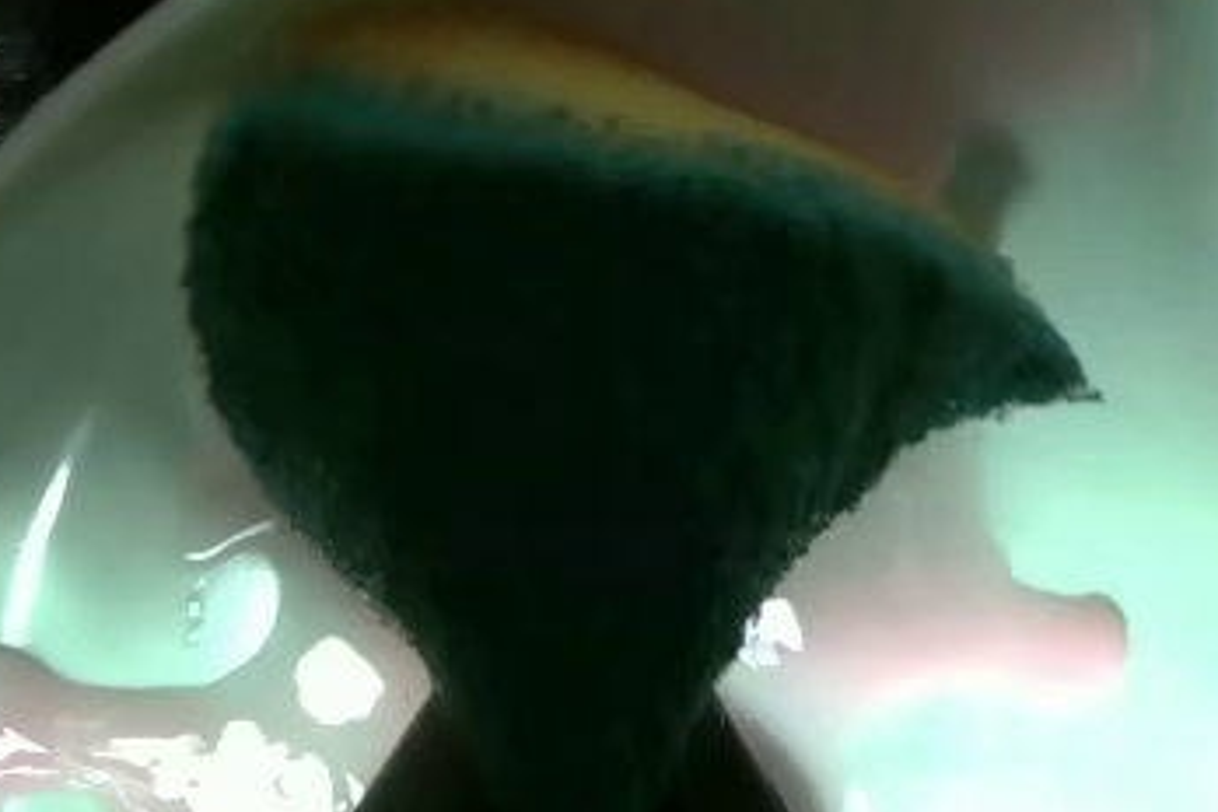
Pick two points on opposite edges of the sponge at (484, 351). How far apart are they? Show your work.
Real size ~ 4.8 cm
Endpoints: (221, 120), (762, 596)
Size in pixels = sqrt((762 - 221)**2 + (596 - 120)**2) = 721 px
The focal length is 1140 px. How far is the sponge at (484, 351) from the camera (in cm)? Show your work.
Distance from the camera = focal length * real size / size in pixels = 1140 * 4.8 / 721 = 7.6 cm
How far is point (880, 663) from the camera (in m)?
0.104
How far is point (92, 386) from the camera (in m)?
0.088
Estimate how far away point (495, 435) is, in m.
0.070
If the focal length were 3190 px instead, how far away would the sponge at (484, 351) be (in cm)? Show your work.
Distance from the camera = focal length * real size / size in pixels = 3190 * 4.8 / 721 = 21.2 cm
